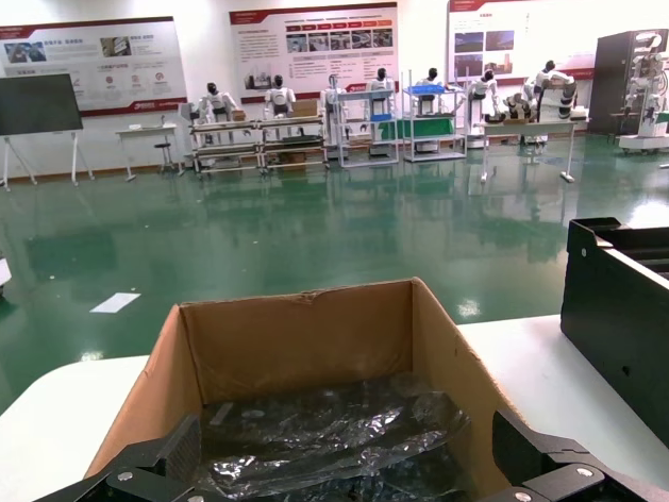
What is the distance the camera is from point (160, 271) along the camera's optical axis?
3019mm

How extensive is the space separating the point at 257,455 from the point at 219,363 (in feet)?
0.316

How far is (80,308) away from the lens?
259.0 cm

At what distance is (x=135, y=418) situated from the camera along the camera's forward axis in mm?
272

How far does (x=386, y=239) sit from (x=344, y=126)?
123.98 inches

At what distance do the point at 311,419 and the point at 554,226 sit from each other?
11.065ft

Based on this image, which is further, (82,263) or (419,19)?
(419,19)

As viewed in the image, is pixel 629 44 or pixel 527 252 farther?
pixel 629 44

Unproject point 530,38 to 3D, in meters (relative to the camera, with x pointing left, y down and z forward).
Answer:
(-2.853, -3.095, 6.024)

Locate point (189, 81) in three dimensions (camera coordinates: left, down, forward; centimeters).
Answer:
(209.6, -245.9, 599.0)

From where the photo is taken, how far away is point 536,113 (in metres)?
4.460

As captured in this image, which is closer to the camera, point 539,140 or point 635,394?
point 635,394

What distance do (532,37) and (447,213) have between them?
4058 millimetres

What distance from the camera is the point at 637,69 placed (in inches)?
214.07

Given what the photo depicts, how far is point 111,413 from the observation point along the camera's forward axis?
0.471 metres

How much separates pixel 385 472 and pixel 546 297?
2.213 m

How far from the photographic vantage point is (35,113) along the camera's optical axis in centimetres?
518.7

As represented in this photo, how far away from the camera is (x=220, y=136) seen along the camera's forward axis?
19.594 feet

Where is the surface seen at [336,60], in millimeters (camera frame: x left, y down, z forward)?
(-31, -2793, 6069)

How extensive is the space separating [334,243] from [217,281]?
3.099ft

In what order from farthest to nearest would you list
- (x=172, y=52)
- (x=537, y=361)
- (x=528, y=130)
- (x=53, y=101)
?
(x=172, y=52) > (x=53, y=101) > (x=528, y=130) > (x=537, y=361)

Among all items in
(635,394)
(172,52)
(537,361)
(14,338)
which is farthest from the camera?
(172,52)

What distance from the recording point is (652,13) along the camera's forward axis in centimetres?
593.1
